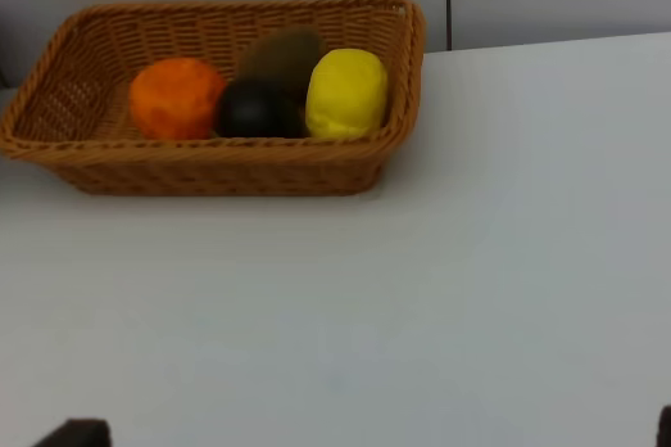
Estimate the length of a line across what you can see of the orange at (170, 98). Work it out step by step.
Actual span ~ 6.2 cm
Edges: (130, 98), (217, 98)
Span in pixels = 217 - 130 = 87 px
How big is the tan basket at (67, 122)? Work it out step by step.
Actual span ~ 28.9 cm
Edges: (18, 95), (418, 95)
Span in pixels = 418 - 18 = 400 px
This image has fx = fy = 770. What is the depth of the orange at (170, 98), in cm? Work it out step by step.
Depth = focal length * actual span / span in pixels = 770 * 6.2 / 87 = 54.9 cm
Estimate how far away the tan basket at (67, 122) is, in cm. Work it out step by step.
Depth = focal length * actual span / span in pixels = 770 * 28.9 / 400 = 55.6 cm
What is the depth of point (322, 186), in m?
0.548
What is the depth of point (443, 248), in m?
0.513
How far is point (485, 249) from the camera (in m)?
0.509
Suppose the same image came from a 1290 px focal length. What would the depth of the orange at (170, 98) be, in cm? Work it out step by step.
Depth = focal length * actual span / span in pixels = 1290 * 6.2 / 87 = 91.9 cm
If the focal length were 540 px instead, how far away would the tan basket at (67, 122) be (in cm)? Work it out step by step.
Depth = focal length * actual span / span in pixels = 540 * 28.9 / 400 = 39.0 cm
